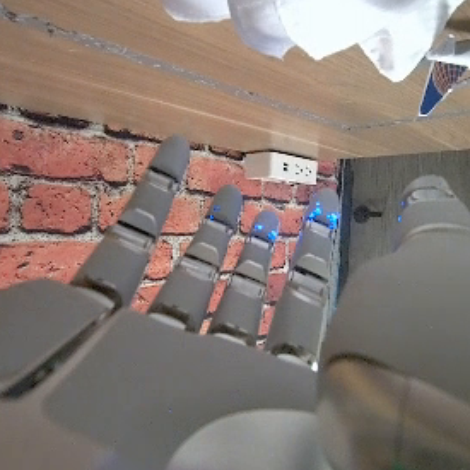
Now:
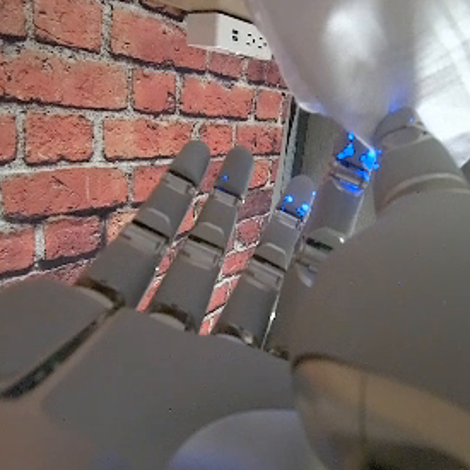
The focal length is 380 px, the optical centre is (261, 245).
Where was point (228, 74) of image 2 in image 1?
[280, 198]
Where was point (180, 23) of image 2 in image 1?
[240, 161]
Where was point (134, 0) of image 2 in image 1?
[205, 148]
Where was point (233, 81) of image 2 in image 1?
[284, 203]
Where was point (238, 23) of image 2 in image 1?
[288, 157]
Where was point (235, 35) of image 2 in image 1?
[285, 166]
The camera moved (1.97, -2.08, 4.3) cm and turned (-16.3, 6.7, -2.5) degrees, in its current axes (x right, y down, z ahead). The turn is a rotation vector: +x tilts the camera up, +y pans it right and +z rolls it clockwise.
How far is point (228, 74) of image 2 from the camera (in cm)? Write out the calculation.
Match in image 1: (280, 198)
Lens distortion: small, but non-square pixels can throw off triangulation
Estimated depth ≈ 72.4 cm
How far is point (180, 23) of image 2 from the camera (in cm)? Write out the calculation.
Match in image 1: (240, 161)
Lens distortion: small, but non-square pixels can throw off triangulation
Estimated depth ≈ 61.1 cm
